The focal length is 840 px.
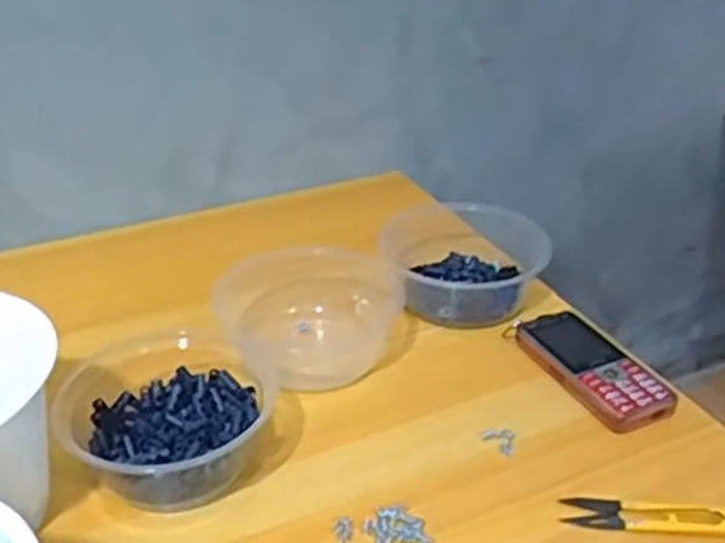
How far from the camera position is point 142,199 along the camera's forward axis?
86.2 cm

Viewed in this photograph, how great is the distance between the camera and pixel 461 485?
1.802 feet

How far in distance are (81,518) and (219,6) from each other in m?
0.501

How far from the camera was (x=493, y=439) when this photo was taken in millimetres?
582

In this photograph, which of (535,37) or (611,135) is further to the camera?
(611,135)

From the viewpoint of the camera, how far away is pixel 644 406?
1.953 feet

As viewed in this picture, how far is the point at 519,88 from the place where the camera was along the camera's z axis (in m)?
1.041

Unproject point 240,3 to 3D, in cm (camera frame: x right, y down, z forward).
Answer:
(-11.9, -26.3, 82.3)

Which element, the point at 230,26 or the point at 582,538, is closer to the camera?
the point at 582,538

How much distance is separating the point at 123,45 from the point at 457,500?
515 mm

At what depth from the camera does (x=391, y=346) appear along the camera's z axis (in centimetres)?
68.0

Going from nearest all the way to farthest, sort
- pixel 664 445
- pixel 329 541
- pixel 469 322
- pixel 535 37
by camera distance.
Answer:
1. pixel 329 541
2. pixel 664 445
3. pixel 469 322
4. pixel 535 37

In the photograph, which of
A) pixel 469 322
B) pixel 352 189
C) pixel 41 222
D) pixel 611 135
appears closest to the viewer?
pixel 469 322

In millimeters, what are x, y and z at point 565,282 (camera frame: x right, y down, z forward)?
(301, 16, 1238)

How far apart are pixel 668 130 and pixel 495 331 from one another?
638mm

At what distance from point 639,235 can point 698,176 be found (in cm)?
13.5

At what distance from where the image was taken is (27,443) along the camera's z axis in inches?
20.40

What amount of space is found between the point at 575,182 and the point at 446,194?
0.731 ft

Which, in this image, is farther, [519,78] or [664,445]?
[519,78]

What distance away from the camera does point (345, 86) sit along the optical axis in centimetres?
92.7

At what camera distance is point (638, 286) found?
130.5 centimetres

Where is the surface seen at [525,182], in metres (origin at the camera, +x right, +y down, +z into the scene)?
(0.215, -0.119, 1.107)

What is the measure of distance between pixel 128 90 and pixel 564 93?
54.8 cm
